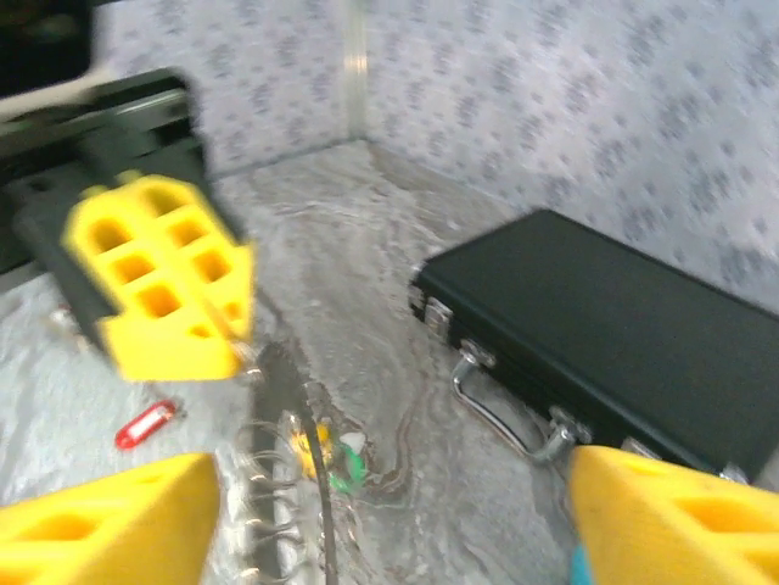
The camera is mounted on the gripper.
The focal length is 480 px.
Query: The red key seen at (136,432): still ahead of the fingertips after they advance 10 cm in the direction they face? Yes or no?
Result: yes
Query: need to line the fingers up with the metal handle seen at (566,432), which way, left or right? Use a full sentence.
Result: In this image, the metal handle seen at (566,432) sits on the gripper's right.
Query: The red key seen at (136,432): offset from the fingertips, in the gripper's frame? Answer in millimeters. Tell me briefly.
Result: It's 199 mm left, 184 mm down and 219 mm forward.
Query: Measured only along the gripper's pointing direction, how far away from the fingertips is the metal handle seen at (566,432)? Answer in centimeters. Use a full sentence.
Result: The fingertips would draw level with the metal handle seen at (566,432) after a forward move of 19.7 cm.
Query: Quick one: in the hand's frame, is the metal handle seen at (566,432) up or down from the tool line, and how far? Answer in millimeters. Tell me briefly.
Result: You'd move 165 mm down.
